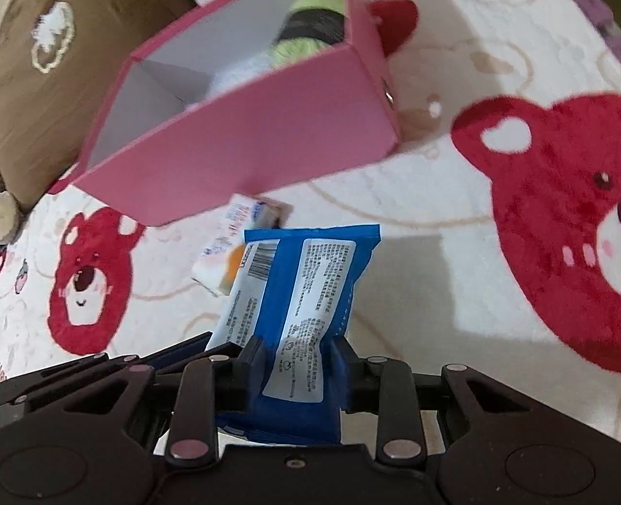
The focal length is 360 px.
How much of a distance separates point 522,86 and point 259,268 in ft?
0.807

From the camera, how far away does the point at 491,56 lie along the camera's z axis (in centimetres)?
25.1

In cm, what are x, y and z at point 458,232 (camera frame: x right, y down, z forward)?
(9.5, -1.3, 21.7)

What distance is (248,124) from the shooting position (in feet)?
0.766

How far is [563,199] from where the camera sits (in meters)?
0.185

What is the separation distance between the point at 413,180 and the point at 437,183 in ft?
0.063

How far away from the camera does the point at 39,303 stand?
0.459 meters

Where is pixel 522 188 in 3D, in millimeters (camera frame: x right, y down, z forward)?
(138, -42, 204)

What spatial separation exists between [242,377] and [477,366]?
144mm

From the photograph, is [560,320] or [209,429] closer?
[209,429]

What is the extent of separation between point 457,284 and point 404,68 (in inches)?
8.29

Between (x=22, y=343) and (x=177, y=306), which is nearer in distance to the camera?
(x=177, y=306)

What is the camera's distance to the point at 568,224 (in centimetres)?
17.9

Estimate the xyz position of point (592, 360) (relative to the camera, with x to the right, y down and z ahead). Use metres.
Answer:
(0.156, 0.058, 0.146)

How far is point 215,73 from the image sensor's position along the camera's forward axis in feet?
1.360

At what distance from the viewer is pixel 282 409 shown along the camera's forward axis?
128mm

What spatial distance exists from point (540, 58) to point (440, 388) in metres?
0.293

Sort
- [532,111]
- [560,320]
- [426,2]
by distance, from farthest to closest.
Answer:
[426,2], [532,111], [560,320]

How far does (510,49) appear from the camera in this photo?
244 mm

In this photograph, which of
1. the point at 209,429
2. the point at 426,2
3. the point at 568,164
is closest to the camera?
the point at 209,429

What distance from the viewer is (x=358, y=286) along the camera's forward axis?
23.7cm

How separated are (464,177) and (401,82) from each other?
120mm
